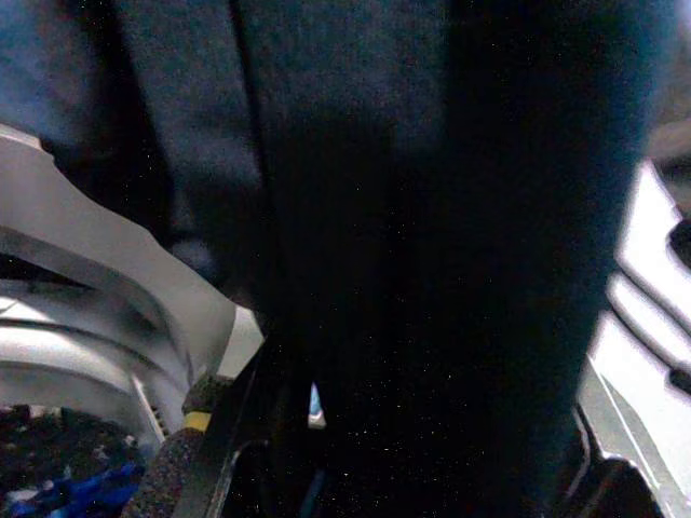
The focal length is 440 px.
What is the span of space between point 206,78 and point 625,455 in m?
0.081

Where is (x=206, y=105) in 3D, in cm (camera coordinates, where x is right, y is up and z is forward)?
(-2.1, 2.2, 6.3)

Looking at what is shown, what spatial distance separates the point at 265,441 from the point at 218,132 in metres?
0.048

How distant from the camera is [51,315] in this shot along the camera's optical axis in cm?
31.3

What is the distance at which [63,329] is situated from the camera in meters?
0.317

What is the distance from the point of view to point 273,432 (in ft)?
0.228

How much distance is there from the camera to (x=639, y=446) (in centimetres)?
6.5

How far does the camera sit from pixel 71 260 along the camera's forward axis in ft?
0.953

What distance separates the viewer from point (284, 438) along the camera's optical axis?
0.073 m

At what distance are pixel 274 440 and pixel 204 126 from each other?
50mm

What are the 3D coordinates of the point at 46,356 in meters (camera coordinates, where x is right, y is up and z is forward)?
(-0.221, -0.074, 0.320)

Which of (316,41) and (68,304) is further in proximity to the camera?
(68,304)

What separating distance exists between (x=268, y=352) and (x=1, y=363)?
357mm

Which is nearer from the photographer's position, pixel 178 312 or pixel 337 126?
pixel 337 126

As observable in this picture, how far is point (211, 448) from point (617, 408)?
65 mm

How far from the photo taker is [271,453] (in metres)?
0.069

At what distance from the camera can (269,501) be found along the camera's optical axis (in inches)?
2.83

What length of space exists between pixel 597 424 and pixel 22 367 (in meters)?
0.396

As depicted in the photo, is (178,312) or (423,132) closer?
(423,132)

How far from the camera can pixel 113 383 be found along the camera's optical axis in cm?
32.4

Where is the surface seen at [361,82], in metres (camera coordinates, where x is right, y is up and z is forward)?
(0.002, 0.023, 0.056)
